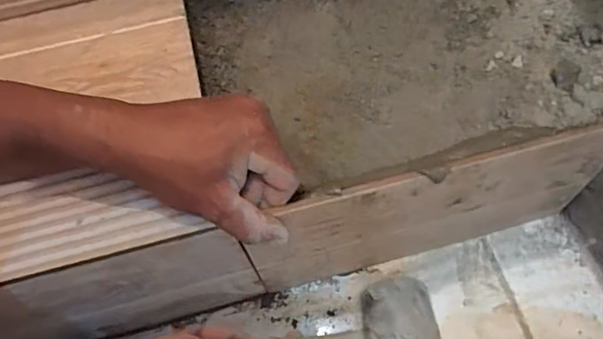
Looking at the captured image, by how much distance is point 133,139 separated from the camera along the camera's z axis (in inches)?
12.46

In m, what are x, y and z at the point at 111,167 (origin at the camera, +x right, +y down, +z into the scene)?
(-0.120, -0.001, 0.326)

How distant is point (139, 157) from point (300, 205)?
0.365 ft

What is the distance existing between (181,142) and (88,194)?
0.10m

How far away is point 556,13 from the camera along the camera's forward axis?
0.46m

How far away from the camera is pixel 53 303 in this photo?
1.297 ft

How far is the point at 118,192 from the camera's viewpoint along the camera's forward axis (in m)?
0.36

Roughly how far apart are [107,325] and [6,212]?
0.493ft

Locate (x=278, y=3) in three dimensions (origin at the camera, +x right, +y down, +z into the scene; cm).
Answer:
(-2.2, -16.0, 49.5)

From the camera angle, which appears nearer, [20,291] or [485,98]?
[20,291]

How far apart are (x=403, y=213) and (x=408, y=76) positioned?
4.84 inches

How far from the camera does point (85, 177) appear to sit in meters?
0.37

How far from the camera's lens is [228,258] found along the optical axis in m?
0.41

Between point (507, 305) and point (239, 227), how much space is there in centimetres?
30.8

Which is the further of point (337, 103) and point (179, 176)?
point (337, 103)

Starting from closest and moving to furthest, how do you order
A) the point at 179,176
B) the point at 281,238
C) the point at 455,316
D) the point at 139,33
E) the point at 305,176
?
the point at 179,176
the point at 281,238
the point at 305,176
the point at 139,33
the point at 455,316

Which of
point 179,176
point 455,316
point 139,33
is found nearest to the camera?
point 179,176

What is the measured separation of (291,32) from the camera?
475mm

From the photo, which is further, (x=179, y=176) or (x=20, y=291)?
(x=20, y=291)

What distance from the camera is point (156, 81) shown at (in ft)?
1.35

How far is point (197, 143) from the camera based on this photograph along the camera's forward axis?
316 mm

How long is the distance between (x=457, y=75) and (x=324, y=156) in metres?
0.14

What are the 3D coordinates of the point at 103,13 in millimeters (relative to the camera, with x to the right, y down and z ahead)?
(-172, -136, 456)
